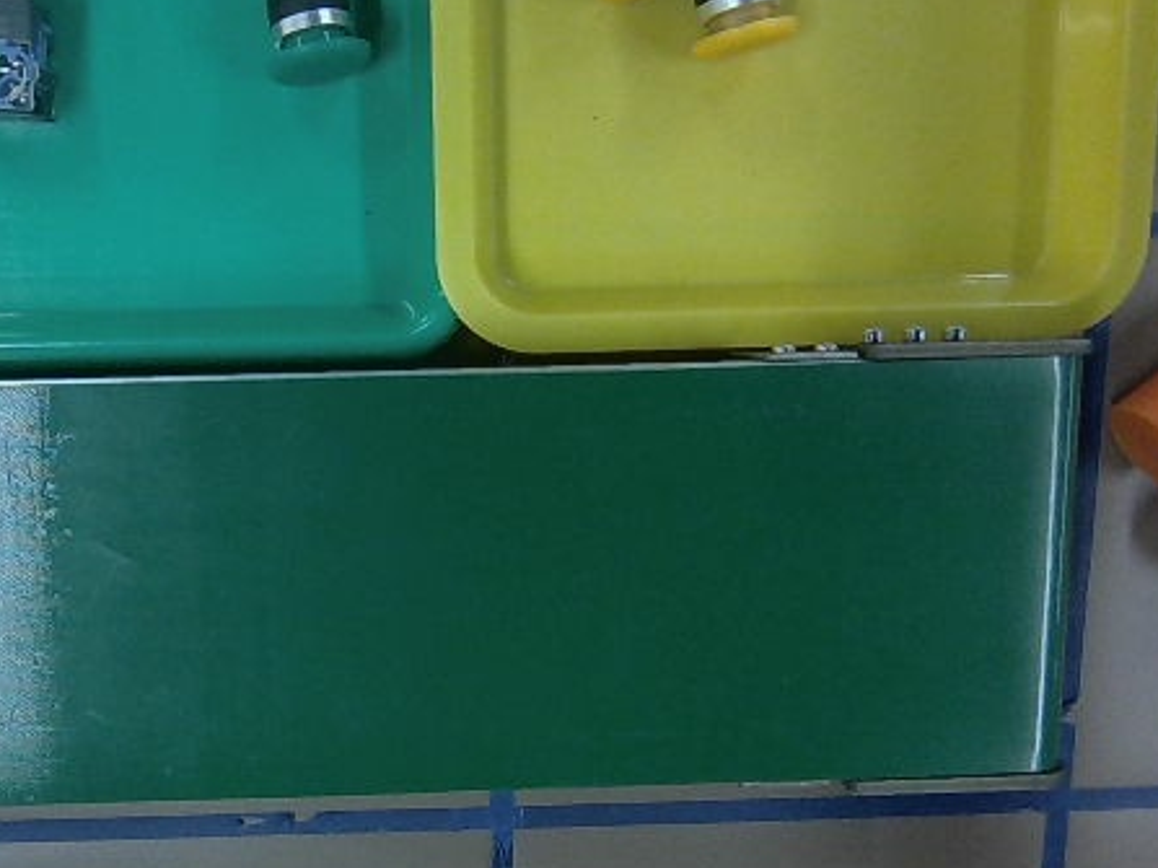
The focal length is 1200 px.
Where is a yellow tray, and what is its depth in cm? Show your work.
Position in the image: (933, 164)
Edges: (439, 129), (1154, 129)
Span in pixels = 1154 - 439 = 715 px
Actual span ≈ 26.0 cm
Distance from the camera = focal length × actual span / span in pixels = 1200 × 26.0 / 715 = 43.6 cm
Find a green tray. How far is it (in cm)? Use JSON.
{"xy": [208, 211], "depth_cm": 46.2}
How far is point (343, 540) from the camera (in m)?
0.41
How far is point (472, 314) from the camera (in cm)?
44.1
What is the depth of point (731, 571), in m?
0.42
